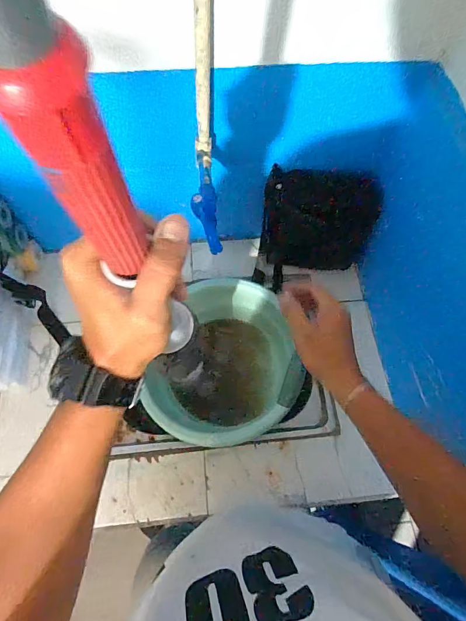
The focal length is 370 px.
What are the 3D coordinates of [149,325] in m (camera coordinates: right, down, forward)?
(-0.053, 0.010, 0.235)

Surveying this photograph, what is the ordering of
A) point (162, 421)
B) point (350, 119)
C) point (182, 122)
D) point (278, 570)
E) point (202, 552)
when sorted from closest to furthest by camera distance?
point (278, 570) < point (202, 552) < point (182, 122) < point (350, 119) < point (162, 421)

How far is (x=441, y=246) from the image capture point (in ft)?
1.942

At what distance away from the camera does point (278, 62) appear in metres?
0.543

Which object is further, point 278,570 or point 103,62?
point 103,62

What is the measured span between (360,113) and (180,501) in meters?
0.762

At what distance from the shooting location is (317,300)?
1.548 ft

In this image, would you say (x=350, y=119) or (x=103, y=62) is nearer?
(x=103, y=62)

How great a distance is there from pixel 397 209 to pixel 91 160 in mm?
649

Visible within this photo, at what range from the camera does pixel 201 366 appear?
0.805 metres

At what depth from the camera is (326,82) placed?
1.963ft

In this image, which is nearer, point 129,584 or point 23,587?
point 23,587

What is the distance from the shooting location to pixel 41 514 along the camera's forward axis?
0.256 metres

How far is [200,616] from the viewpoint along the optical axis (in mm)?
329

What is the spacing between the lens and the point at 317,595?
315 millimetres

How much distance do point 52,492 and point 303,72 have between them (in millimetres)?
645

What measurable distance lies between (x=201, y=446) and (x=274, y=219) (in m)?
0.494

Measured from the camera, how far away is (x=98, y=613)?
1.944 feet

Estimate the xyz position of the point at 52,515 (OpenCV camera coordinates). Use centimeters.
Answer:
(-12.6, 14.3, 25.6)

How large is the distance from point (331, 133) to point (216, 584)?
2.293 ft

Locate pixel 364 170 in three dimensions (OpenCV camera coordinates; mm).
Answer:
(251, -267, 699)

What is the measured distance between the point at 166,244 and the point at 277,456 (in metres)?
0.600

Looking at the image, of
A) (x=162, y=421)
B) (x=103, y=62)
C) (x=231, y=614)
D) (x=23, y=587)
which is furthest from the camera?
(x=162, y=421)
